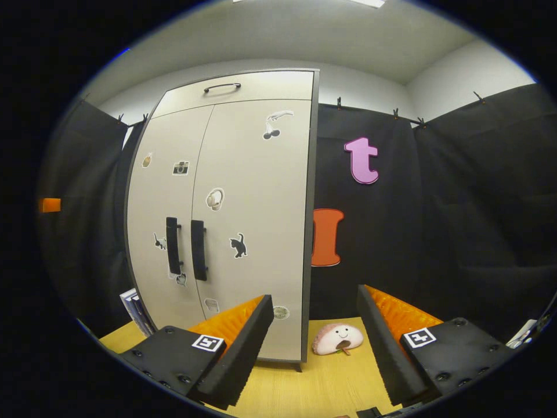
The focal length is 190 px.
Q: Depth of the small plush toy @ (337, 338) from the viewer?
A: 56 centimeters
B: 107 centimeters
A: A: 56 centimeters
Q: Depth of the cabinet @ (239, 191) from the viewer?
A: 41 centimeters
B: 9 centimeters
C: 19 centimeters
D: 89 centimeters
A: A: 41 centimeters
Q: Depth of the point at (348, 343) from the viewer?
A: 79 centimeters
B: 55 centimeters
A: B: 55 centimeters
